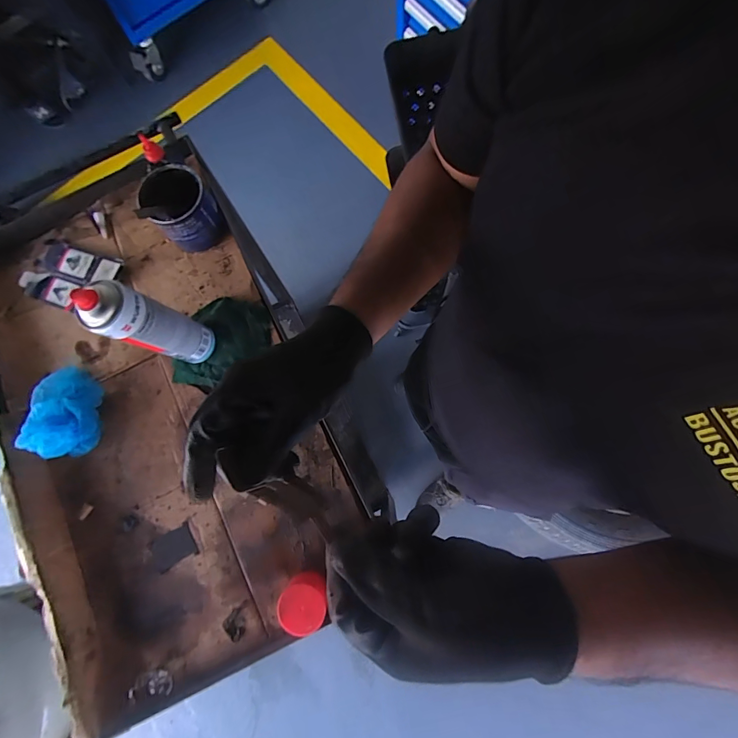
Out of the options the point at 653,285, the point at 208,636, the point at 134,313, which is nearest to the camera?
the point at 653,285

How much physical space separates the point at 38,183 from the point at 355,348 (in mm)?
806

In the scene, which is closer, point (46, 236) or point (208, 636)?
point (208, 636)

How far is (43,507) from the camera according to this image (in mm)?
589

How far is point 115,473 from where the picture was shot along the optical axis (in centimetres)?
61.0

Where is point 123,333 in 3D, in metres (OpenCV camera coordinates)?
(-0.297, -0.043, 0.467)

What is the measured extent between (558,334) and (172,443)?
584mm

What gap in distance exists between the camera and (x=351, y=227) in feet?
5.75

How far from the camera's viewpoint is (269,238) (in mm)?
1663

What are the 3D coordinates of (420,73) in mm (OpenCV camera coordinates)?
(106, -618, 812)

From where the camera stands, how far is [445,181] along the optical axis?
349 mm

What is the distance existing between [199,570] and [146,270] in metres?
0.50

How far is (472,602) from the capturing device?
0.704 ft

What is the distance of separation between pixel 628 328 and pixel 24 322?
0.87m

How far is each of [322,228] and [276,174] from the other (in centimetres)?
28.7

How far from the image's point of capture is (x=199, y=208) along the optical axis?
59.5cm

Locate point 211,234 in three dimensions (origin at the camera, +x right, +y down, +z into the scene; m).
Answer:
(-0.263, -0.224, 0.644)

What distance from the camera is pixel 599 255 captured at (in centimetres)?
19.6

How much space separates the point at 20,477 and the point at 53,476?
0.04 meters

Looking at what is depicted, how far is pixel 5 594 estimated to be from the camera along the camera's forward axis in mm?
779

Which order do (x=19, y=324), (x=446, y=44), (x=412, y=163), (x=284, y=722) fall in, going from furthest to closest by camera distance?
(x=284, y=722) > (x=446, y=44) > (x=19, y=324) > (x=412, y=163)

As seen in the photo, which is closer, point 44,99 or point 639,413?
point 639,413

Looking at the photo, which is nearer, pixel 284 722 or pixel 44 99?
pixel 284 722
